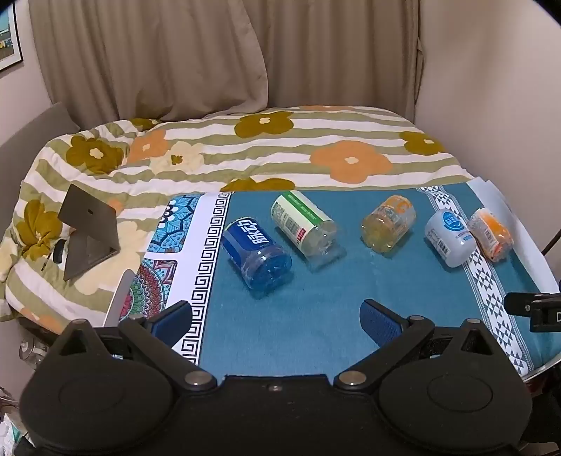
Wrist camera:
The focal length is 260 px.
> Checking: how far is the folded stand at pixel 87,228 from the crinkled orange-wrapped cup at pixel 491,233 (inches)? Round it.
Just about 37 in.
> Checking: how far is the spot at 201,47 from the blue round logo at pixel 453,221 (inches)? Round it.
Just about 54 in.
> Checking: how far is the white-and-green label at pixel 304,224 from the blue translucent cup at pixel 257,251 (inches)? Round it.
Just about 3 in.
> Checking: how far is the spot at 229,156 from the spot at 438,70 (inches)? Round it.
Just about 45 in.
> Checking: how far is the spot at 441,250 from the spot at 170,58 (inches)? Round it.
Just about 58 in.
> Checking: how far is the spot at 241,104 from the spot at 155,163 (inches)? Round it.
Just about 24 in.
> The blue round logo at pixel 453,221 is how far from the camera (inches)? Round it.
That's 13 in.
